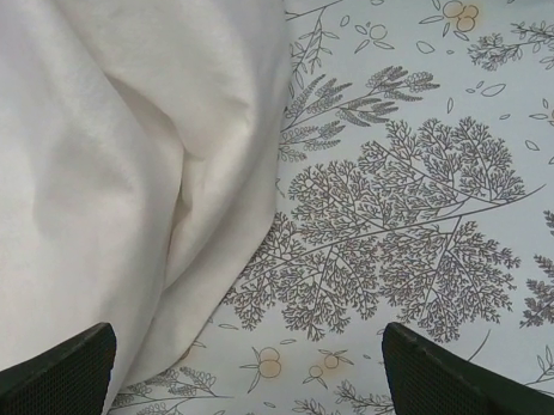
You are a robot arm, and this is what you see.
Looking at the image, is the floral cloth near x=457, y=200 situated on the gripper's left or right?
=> right
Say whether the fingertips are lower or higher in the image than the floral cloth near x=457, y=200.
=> lower
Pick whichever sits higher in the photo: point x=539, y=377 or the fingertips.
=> the fingertips
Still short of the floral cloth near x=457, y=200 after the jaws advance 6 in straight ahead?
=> no
